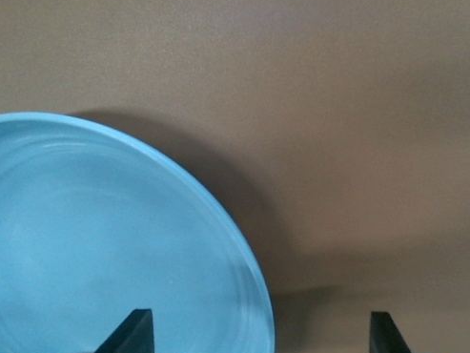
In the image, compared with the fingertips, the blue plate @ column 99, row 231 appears higher.
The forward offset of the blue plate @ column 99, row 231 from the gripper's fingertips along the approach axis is 1.0 in.
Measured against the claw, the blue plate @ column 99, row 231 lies left.
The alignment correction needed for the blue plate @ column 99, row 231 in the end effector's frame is 3.3 in to the left and 1.3 in up.
